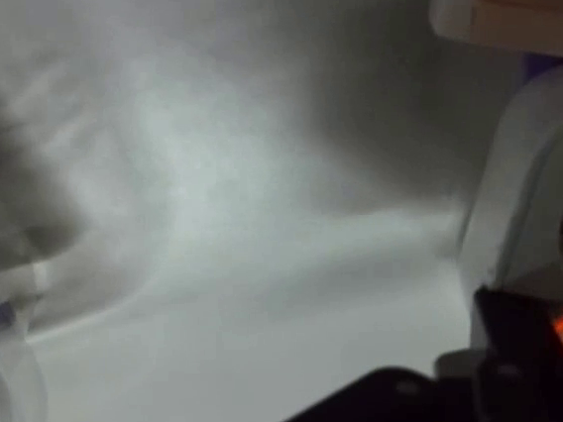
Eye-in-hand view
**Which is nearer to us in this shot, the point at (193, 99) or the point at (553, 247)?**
the point at (553, 247)

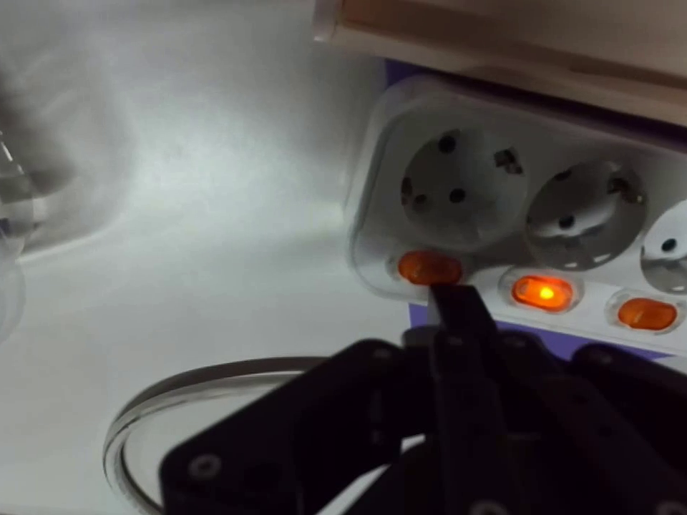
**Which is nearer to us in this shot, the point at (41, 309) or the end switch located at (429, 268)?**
the end switch located at (429, 268)

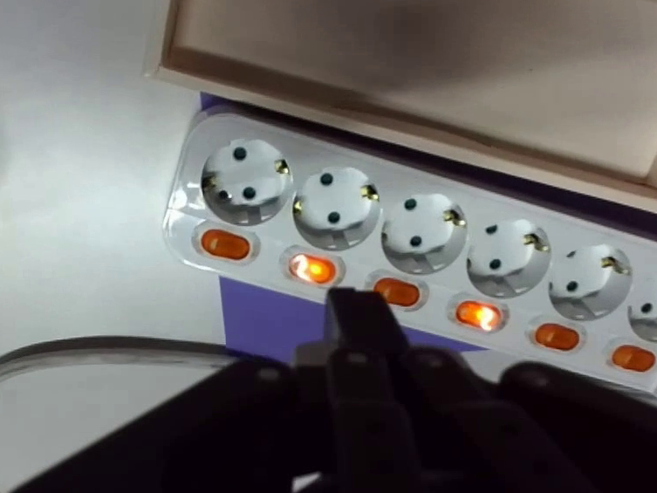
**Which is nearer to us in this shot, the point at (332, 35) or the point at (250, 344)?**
the point at (332, 35)

